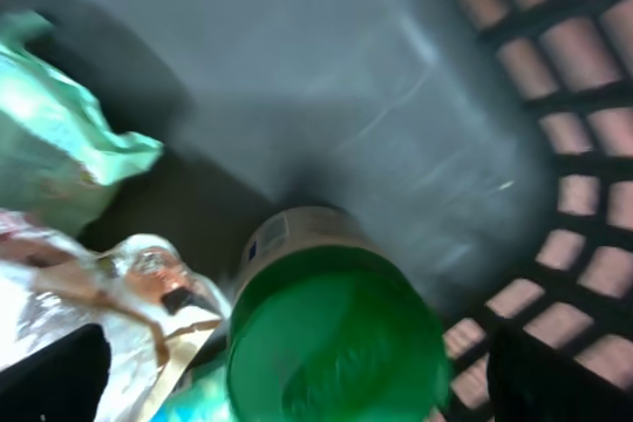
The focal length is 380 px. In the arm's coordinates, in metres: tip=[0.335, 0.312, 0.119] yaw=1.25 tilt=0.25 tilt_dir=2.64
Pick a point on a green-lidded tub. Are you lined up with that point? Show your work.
Green-lidded tub: pixel (338, 345)
Going straight down, the gripper lands at: (275, 327)
Error right in the picture: about 0.017 m
Error up in the picture: about -0.004 m
Picture right, in the arm's axes = (cos(yaw), sin(yaw)) = (cos(1.25), sin(1.25)) = (0.315, 0.949)
Picture up, in the arm's axes = (-sin(yaw), cos(yaw)) = (-0.949, 0.315)
Move = error right * picture right + error up * picture up = 0.017 * (0.315, 0.949) + (-0.004) * (-0.949, 0.315) = (0.009, 0.015) m
Target = tip + move = (0.335, 0.312) + (0.009, 0.015) = (0.344, 0.327) m
Distance to move = sqrt(0.009^2 + 0.015^2) = 0.017 m
Lined up (within 0.02 m)? 0.017 < 0.02, so yes
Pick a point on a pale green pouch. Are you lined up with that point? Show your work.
Pale green pouch: pixel (11, 117)
Going straight down, the gripper lands at: (275, 327)
Error right in the picture: about -0.096 m
Error up in the picture: about 0.058 m
Picture right, in the arm's axes = (cos(yaw), sin(yaw)) = (cos(1.25), sin(1.25)) = (0.315, 0.949)
Picture up, in the arm's axes = (-sin(yaw), cos(yaw)) = (-0.949, 0.315)
Move = error right * picture right + error up * picture up = -0.096 * (0.315, 0.949) + 0.058 * (-0.949, 0.315) = (-0.085, -0.073) m
Target = tip + move = (0.335, 0.312) + (-0.085, -0.073) = (0.250, 0.239) m
Distance to move = sqrt((-0.085)^2 + (-0.073)^2) = 0.112 m
Lined up (within 0.02 m)? 0.112 >= 0.02, so no
